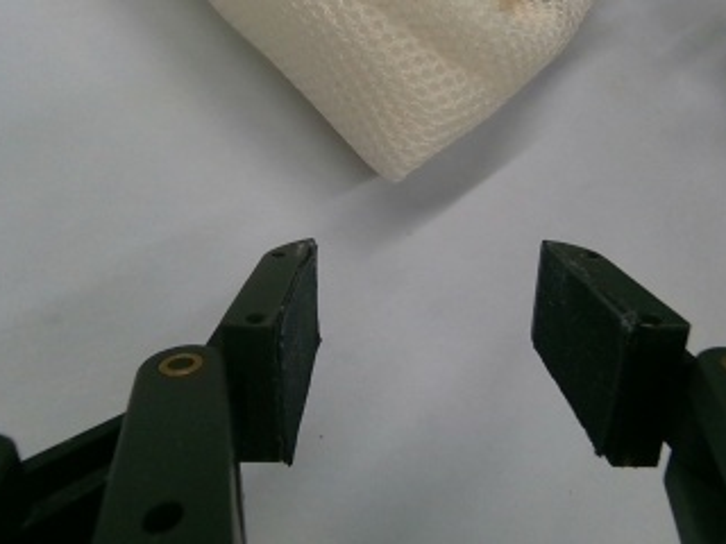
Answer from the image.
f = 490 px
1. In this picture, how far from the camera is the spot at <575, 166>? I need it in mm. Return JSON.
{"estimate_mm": 215}
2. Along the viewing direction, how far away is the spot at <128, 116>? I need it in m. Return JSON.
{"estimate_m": 0.167}
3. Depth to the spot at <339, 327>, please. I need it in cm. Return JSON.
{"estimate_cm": 16.0}
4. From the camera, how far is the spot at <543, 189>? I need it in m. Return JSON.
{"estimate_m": 0.206}
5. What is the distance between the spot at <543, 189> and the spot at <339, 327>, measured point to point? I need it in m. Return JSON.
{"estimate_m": 0.109}
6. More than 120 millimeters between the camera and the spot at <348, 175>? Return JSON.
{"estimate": true}
